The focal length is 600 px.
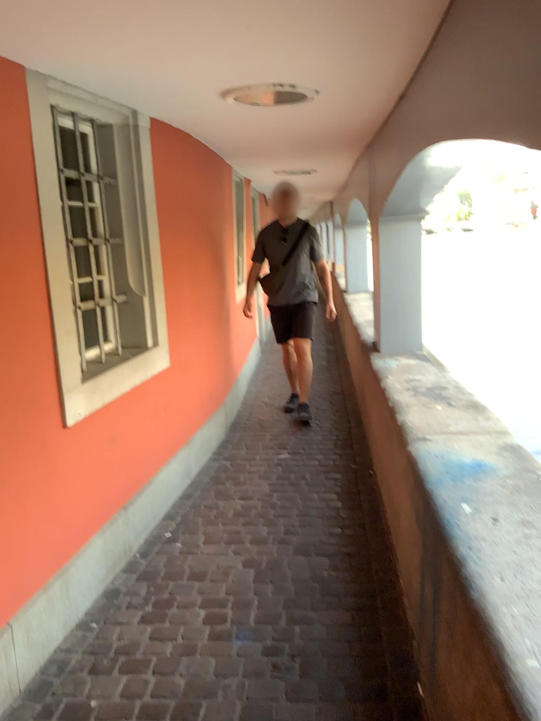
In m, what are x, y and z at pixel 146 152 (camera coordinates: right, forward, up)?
(-0.60, 2.88, 0.99)

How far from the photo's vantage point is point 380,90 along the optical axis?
230cm

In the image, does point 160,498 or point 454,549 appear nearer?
point 454,549

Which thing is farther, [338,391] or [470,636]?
[338,391]

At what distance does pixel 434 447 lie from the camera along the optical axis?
219 centimetres

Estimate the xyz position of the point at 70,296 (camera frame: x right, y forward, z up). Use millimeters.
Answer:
(-773, 2316, 241)

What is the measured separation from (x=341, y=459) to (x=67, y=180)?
2.27m

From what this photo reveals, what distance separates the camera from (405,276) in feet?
12.4

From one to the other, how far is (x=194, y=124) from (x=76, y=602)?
7.37ft

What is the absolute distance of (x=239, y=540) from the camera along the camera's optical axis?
2.81 m

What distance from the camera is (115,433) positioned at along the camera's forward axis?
104 inches

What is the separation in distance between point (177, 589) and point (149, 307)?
1349mm

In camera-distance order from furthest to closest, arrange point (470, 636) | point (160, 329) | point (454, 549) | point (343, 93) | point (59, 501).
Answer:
point (160, 329), point (343, 93), point (59, 501), point (454, 549), point (470, 636)

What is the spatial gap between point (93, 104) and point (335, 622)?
2248 mm

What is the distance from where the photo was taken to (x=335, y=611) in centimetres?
227

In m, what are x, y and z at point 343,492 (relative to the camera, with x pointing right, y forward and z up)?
(0.39, 3.28, -0.73)

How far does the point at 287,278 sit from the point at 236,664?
297cm

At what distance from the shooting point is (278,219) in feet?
14.6

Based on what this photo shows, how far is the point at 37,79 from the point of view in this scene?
2102mm

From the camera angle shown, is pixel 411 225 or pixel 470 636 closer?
pixel 470 636

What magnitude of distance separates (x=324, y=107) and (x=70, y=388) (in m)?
1.58

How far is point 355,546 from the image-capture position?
107 inches

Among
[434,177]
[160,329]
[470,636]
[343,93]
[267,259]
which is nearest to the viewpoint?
[470,636]
